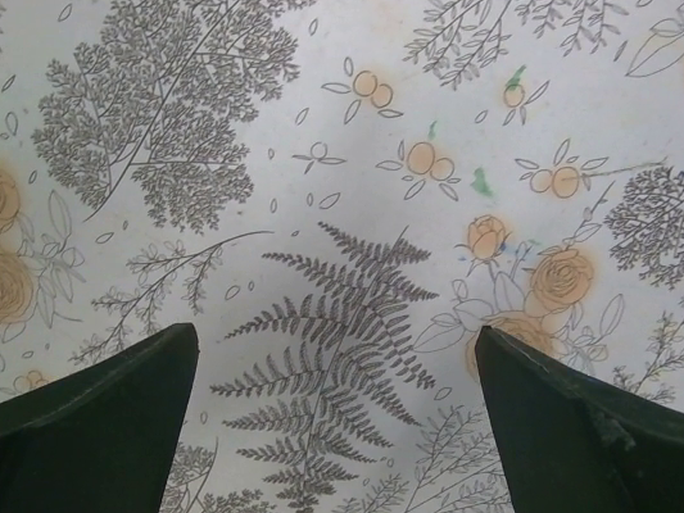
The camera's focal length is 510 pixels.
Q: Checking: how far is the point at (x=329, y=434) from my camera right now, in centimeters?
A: That's 24.3 cm.
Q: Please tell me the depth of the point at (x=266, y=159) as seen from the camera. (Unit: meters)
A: It's 0.208 m away.
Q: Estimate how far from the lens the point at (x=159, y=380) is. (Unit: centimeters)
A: About 12.0 cm from the camera.
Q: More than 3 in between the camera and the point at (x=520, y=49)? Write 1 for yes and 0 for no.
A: 1
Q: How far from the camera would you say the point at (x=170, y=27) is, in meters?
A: Somewhere near 0.194 m.
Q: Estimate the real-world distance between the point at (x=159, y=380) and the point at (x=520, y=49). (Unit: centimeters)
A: They're about 17.4 cm apart.
